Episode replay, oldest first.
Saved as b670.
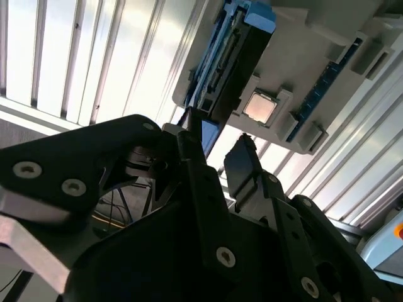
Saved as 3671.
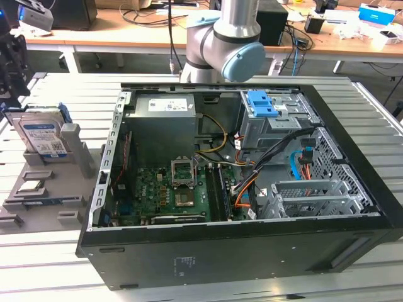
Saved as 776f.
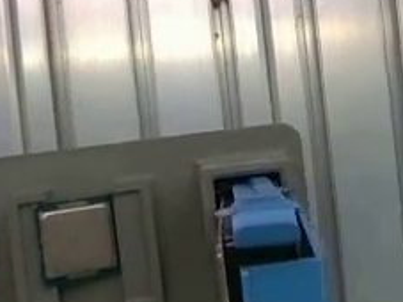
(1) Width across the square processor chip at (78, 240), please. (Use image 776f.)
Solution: 3.2 centimeters
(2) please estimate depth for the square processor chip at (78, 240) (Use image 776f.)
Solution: 31.6 centimeters
